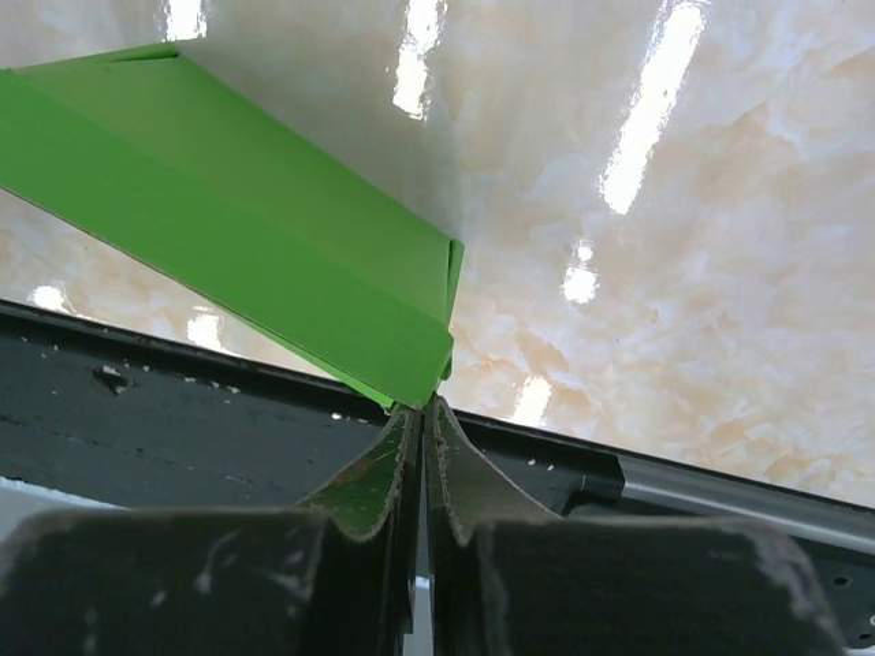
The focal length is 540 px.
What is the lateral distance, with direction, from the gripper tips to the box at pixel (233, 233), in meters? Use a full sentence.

In the left-right direction, the box at pixel (233, 233) is displaced from the claw by 0.047 m left.

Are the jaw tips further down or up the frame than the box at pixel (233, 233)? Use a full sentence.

The jaw tips are further down in the frame.

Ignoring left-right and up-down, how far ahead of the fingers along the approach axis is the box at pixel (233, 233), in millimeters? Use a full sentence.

The remaining forward travel before the fingers are even with the box at pixel (233, 233) is 24 mm.

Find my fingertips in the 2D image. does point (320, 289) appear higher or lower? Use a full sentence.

In the 2D image, point (320, 289) appears higher than the fingertips.

